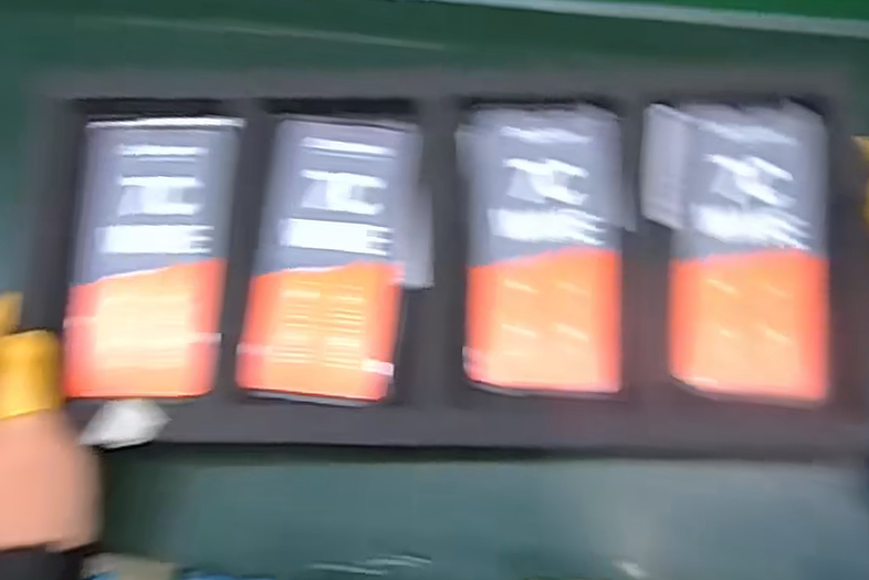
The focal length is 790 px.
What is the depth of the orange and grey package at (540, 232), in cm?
44.6
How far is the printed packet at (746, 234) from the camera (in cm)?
43.9
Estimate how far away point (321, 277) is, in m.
0.440
